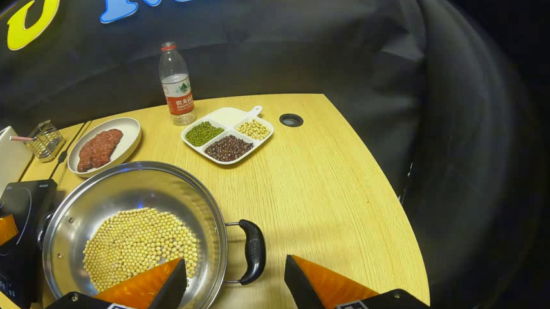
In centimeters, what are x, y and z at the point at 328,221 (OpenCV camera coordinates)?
(8.1, 10.5, 28.3)

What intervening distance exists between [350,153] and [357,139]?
62mm

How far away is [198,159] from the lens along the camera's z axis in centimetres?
37.1

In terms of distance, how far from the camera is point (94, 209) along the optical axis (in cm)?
22.2

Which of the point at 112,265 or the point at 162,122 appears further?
the point at 162,122

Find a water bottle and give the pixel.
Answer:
[175, 83]

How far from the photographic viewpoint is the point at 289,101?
555 mm

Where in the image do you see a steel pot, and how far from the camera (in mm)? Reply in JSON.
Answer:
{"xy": [121, 188], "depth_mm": 251}

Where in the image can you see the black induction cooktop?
(18, 230)

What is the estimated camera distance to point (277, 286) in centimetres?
20.5

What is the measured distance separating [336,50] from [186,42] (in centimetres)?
38.3

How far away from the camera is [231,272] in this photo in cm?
21.6

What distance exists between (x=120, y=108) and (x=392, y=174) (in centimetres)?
99.0

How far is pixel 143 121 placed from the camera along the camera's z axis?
0.478 m

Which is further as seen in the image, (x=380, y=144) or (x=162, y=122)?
(x=380, y=144)

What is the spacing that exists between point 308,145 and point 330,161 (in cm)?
6.0

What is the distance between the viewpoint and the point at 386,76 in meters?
0.535

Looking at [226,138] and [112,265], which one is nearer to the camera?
[112,265]

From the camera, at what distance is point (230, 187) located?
32.3 centimetres

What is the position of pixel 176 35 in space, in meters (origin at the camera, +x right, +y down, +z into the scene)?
(-0.210, -0.344, 0.391)
